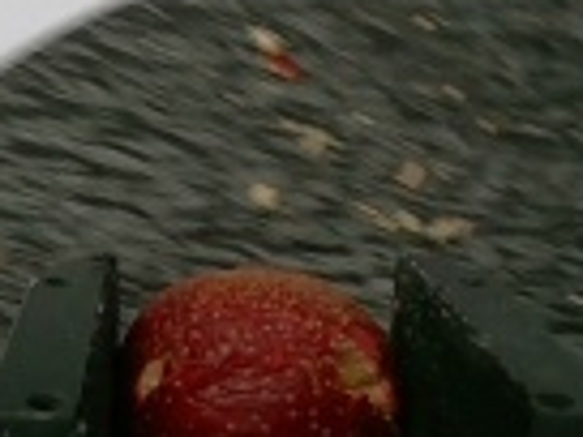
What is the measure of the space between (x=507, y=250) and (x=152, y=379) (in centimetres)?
8.3

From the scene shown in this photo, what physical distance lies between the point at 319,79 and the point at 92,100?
0.167 ft

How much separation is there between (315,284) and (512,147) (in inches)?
3.03

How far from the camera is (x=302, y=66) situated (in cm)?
18.9

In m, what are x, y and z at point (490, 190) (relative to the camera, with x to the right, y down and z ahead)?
(0.033, -0.005, 0.163)

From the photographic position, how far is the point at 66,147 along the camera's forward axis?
19.8 cm

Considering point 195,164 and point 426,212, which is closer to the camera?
point 426,212

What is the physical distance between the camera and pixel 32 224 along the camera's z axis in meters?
0.19

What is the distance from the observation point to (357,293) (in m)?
0.17

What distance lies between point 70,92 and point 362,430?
134 mm

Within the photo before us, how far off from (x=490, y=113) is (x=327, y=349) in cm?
8.9

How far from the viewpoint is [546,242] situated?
15.5 cm

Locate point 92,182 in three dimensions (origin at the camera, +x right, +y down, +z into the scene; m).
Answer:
(-0.042, -0.008, 0.194)

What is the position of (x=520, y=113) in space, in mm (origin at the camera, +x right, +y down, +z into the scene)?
(38, -18, 166)

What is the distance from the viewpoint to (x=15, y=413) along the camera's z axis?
0.229 ft

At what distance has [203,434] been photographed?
8.7 cm

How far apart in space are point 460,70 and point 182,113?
0.06 meters

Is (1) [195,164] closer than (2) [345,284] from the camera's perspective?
No

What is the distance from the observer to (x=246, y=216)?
0.590 ft

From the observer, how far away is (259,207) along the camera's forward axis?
180mm
